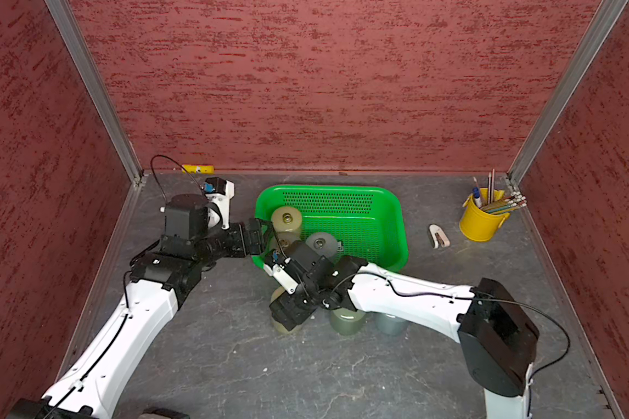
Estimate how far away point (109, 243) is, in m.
1.12
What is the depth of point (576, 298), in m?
1.00
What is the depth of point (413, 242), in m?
1.08
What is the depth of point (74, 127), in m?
0.95
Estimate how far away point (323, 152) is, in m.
1.21
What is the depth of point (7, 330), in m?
0.74
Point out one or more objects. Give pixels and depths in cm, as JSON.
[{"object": "grey tea canister", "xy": [329, 244], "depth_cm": 95.3}, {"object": "small white stapler", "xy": [435, 231], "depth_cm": 107.3}, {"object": "yellow pen cup", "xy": [480, 222], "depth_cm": 102.6}, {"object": "blue pen in cup", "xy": [476, 193], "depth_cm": 103.2}]
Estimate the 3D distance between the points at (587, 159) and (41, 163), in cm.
124.2
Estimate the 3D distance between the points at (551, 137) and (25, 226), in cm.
129.9
